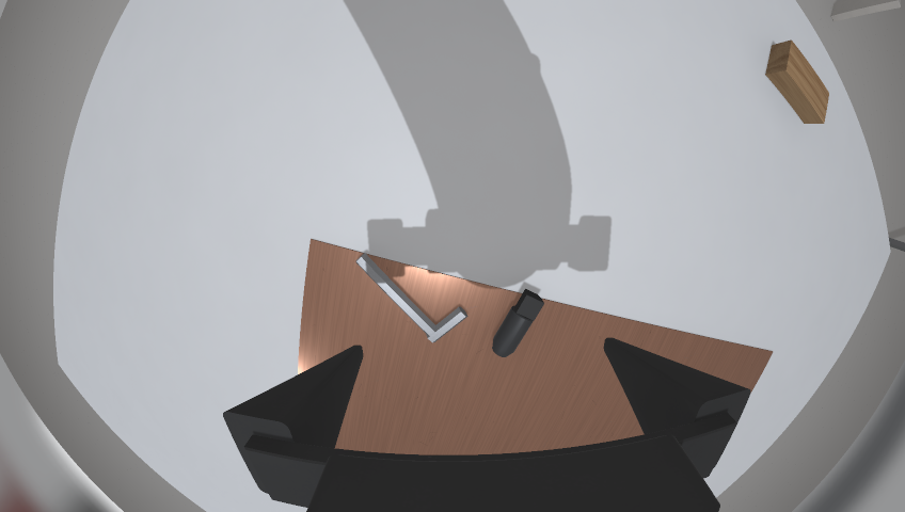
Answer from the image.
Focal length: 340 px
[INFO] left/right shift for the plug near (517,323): 2.4 cm to the right
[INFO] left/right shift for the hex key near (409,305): 4.2 cm to the left
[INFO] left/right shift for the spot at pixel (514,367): 2.9 cm to the right
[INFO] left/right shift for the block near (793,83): 25.5 cm to the right
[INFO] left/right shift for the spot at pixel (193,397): 27.4 cm to the left
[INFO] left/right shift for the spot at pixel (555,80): 4.7 cm to the right
